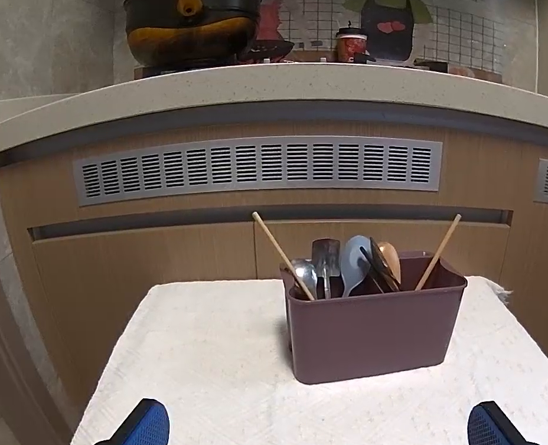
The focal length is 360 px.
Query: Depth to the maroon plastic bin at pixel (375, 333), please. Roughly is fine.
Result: around 33 cm
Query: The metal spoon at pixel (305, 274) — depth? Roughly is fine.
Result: around 38 cm
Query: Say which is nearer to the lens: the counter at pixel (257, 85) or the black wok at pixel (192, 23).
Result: the counter
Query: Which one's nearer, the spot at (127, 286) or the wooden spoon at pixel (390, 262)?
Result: the wooden spoon at pixel (390, 262)
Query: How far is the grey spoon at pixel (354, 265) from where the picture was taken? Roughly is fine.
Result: around 38 cm
